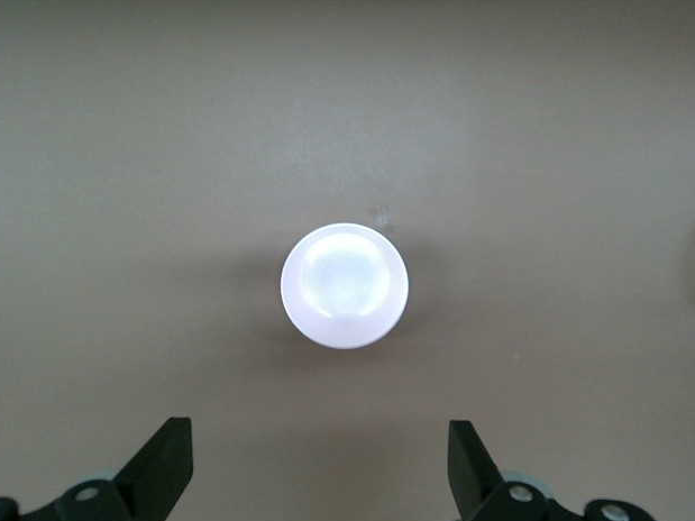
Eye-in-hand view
1. Is the separation between point [356, 307] and the camera under 40 inches?
yes
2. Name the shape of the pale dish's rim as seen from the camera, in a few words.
Round, nearly a circle
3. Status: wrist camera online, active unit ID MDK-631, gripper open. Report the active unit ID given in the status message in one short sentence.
The active unit ID is MDK-631.
4. what is distance of point [218, 492] to the camera
Roughly 19.4 inches.
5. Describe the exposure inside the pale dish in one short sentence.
The inside of the dish is very bright and looks overexposed.
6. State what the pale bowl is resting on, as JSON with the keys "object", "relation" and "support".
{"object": "pale bowl", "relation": "on", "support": "plain greyish-beige surface"}
7. So is the pink bowl located at [344, 286] further from the camera than 30 inches, would you say?
no
